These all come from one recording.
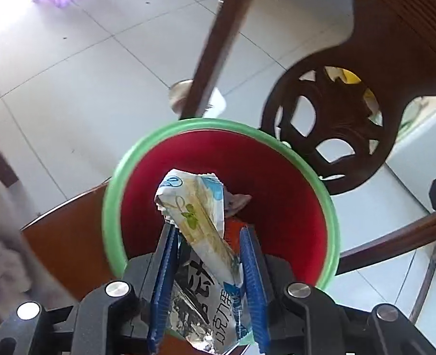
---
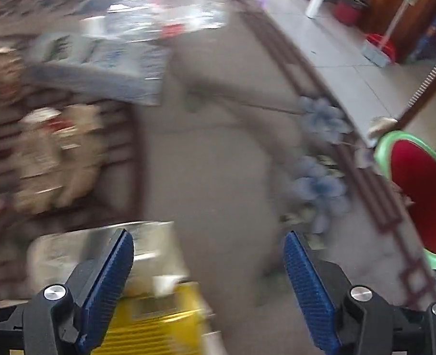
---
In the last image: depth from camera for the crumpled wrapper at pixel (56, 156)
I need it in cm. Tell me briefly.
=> Around 17.4 cm.
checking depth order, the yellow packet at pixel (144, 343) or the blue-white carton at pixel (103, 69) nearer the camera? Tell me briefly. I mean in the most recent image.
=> The yellow packet is in front.
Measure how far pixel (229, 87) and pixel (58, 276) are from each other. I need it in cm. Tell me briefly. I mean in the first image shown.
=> Roughly 106.5 cm.
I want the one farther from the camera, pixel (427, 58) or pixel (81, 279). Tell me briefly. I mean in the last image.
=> Farther: pixel (427, 58)
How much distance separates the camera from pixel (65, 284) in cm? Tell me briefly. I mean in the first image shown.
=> Its depth is about 41.3 cm.
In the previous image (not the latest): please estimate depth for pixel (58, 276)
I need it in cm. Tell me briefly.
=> About 41.4 cm.
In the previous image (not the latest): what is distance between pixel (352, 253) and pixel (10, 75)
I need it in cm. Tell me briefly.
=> Looks like 135.2 cm.
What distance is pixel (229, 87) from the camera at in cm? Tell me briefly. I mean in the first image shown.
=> 126.4 cm or so.
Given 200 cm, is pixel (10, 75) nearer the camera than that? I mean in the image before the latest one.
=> Yes.
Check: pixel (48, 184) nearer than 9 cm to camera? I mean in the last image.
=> No.
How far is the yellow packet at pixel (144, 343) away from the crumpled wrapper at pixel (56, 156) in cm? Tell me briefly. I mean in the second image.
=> Close to 12.8 cm.
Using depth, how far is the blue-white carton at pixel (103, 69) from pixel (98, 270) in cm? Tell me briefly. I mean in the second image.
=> About 21.0 cm, straight-line.
